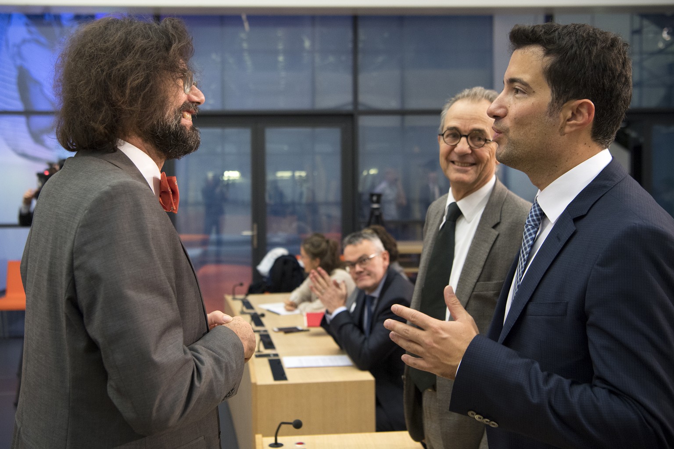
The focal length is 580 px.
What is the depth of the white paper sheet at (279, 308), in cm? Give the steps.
Edges: (258, 305), (300, 313)
Physical size parallel to the image plane ≈ 35.4 cm
Apparent size = √((300 − 258)² + (313 − 305)²) = 43 px
Depth = focal length × physical size / apparent size = 580 × 35.4 / 43 = 477.5 cm
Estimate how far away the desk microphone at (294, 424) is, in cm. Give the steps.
Edges: (269, 447), (298, 419)
Physical size parallel to the image plane ≈ 13.7 cm
Apparent size = √((298 − 269)² + (447 − 419)²) = 40 px
Depth = focal length × physical size / apparent size = 580 × 13.7 / 40 = 198.7 cm
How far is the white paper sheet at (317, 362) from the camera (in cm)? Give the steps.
Edges: (282, 362), (351, 360)
Physical size parallel to the image plane ≈ 36.5 cm
Apparent size = √((351 − 282)² + (362 − 360)²) = 69 px
Depth = focal length × physical size / apparent size = 580 × 36.5 / 69 = 306.8 cm
